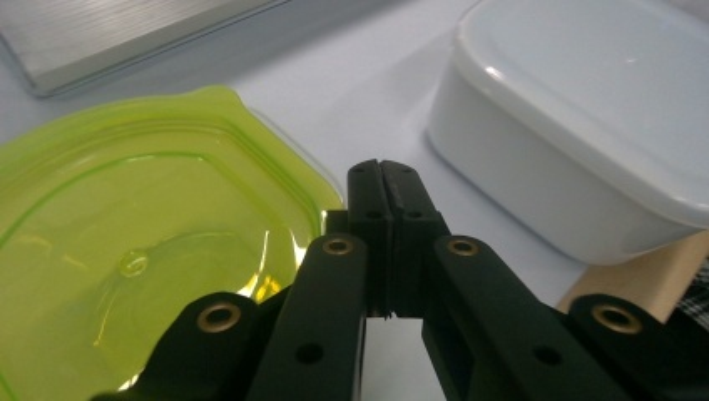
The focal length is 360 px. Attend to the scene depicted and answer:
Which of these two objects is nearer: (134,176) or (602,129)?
(602,129)

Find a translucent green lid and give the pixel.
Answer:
(142, 251)

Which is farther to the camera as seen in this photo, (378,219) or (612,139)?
(612,139)

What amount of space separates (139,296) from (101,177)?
0.064 m

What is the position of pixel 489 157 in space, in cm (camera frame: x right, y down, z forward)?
(6.1, -2.0, 16.5)

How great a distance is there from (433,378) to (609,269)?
0.123 m

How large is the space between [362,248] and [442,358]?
0.090 ft

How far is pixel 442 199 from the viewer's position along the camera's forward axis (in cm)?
18.1

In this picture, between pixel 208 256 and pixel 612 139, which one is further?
pixel 208 256

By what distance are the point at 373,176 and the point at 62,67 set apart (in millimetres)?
175

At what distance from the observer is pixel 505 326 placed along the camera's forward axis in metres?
0.055

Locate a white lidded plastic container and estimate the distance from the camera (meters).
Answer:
(577, 126), 0.127 meters

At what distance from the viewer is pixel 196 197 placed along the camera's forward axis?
161 millimetres

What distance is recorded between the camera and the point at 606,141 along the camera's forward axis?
0.407 ft

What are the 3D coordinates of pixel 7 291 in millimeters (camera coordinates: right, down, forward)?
(-115, 30, 120)

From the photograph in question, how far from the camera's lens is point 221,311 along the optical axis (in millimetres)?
63

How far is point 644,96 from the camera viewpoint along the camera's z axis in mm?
139

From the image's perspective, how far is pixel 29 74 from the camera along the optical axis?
175mm

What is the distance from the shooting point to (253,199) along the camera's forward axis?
163mm
